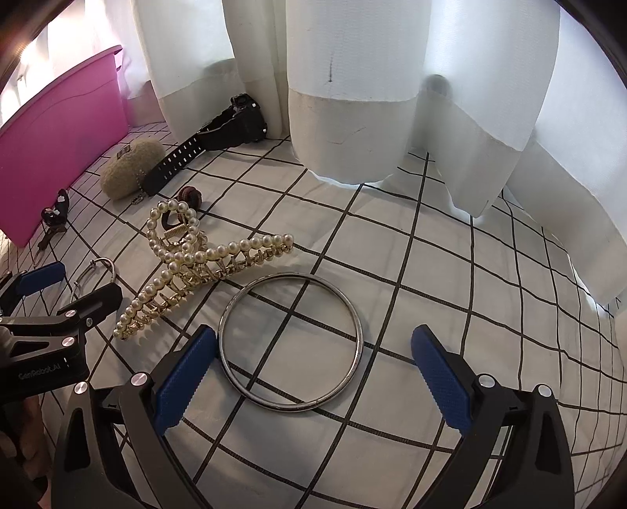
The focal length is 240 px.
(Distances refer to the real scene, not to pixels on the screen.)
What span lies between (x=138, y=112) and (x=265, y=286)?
0.459 metres

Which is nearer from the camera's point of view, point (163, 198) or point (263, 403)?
point (263, 403)

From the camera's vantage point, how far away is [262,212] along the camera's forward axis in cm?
16.0

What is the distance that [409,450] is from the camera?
0.262ft

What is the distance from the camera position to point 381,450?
8.1 centimetres

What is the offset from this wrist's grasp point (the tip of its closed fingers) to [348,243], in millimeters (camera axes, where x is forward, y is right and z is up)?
(16, 19, 50)

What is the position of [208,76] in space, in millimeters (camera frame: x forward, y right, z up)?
(223, -142, 253)

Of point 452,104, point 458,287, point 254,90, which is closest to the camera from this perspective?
point 458,287

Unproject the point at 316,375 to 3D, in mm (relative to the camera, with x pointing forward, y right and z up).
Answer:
(103, 1, -50)

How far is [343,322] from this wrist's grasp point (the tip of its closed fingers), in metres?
0.019

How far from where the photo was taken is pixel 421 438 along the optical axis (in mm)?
83

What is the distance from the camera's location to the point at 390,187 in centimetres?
17.6

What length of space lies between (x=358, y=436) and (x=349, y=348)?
4.3 cm

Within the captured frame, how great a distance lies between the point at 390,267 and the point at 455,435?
102 millimetres

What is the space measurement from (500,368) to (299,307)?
121 mm

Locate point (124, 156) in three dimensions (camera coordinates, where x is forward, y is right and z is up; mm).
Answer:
(151, -174, 100)

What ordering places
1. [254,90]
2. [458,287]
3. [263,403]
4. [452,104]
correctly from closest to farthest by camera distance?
1. [263,403]
2. [458,287]
3. [452,104]
4. [254,90]

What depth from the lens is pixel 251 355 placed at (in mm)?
108

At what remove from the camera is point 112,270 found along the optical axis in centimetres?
12.9

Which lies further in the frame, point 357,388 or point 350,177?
point 350,177

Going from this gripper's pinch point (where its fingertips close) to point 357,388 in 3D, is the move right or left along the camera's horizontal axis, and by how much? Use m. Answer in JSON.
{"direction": "right", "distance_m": 0.018}

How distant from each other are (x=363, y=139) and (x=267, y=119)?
11.5cm

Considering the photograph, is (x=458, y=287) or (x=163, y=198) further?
(x=163, y=198)

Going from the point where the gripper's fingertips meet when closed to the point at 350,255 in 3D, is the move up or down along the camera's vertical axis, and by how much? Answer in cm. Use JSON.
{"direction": "up", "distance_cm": 4.3}

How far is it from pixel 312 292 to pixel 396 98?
13.4 centimetres

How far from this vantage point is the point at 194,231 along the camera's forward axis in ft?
0.370

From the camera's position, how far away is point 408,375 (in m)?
0.101
